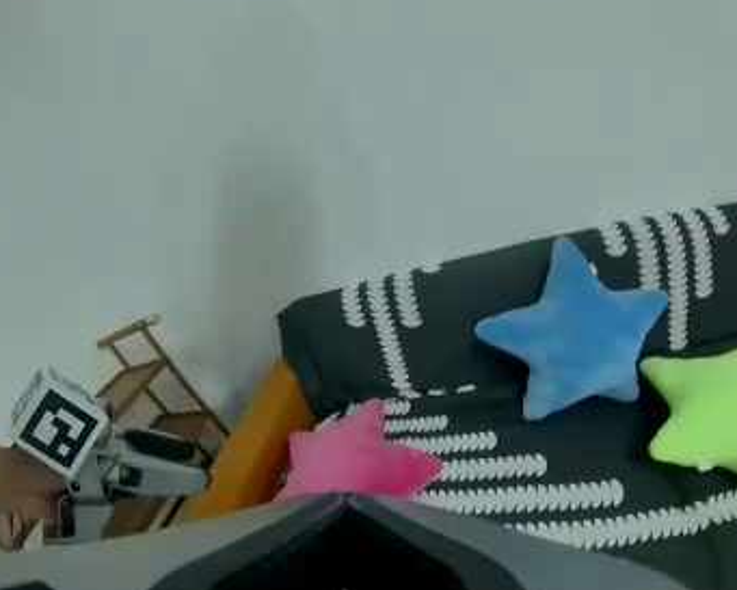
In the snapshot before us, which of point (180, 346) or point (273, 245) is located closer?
point (273, 245)

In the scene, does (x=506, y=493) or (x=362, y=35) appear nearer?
(x=506, y=493)

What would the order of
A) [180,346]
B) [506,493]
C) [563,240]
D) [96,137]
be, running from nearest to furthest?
[506,493] < [563,240] < [96,137] < [180,346]

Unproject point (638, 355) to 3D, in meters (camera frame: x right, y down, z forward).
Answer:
(0.541, 0.104, 0.554)

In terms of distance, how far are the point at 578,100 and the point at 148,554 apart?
0.81 metres

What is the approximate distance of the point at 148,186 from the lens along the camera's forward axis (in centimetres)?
79.5

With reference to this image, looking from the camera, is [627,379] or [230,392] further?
[230,392]

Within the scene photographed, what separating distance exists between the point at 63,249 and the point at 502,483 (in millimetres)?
1402

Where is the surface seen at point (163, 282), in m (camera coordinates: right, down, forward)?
(-0.642, -0.054, 0.934)

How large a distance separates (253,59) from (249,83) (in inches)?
2.05

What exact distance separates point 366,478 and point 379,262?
18.91 inches

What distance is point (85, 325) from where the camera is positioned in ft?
2.89

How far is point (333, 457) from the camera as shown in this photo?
55.5 cm

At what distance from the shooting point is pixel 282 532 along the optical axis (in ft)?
0.23

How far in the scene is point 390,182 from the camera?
27.69 inches

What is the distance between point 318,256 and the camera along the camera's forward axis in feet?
2.65

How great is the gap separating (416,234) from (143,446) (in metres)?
0.65

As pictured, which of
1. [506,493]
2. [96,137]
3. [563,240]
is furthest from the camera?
[96,137]

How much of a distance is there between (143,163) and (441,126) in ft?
2.48

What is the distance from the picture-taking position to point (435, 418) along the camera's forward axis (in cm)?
71.4

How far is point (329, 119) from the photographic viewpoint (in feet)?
2.18

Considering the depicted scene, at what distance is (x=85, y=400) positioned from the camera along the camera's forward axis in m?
0.22

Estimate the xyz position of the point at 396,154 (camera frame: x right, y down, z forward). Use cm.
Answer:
(6.0, -29.4, 67.4)
